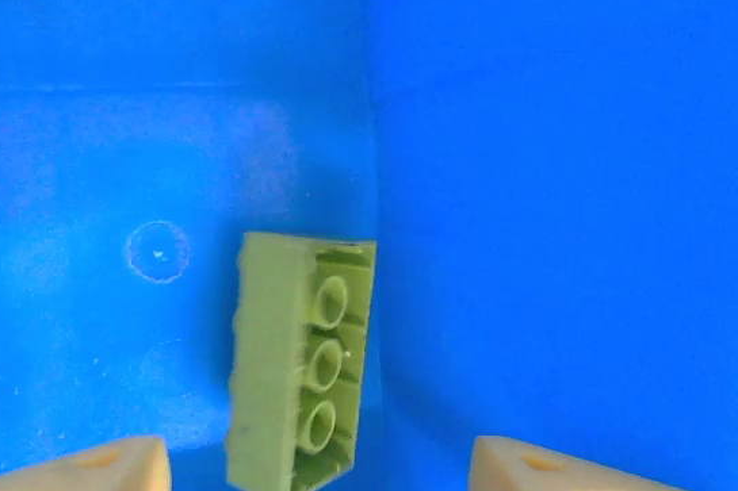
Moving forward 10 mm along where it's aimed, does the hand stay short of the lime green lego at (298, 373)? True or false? True
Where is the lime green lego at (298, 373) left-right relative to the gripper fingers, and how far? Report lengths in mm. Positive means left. 5
